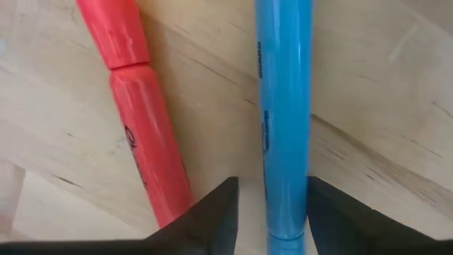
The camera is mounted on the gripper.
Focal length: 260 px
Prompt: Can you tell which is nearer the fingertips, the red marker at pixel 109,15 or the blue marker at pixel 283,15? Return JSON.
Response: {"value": "blue marker"}

